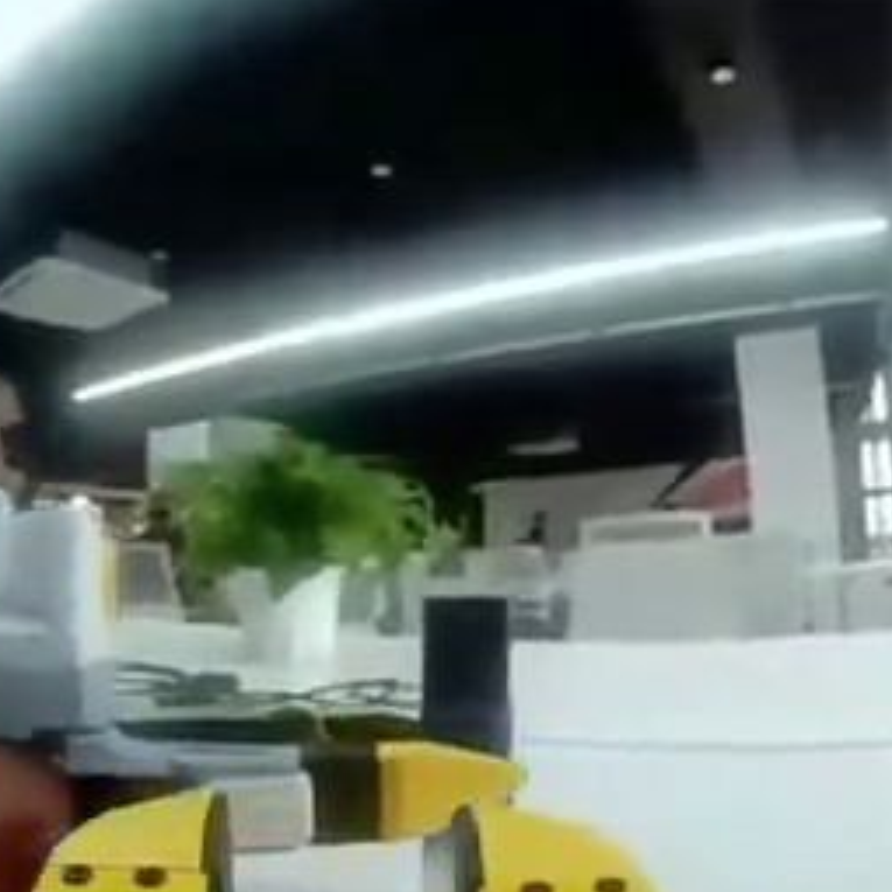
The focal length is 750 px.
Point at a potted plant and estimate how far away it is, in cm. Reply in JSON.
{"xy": [274, 522], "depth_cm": 93.5}
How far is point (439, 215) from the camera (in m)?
3.589
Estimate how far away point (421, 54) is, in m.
2.471
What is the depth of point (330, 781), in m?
0.192
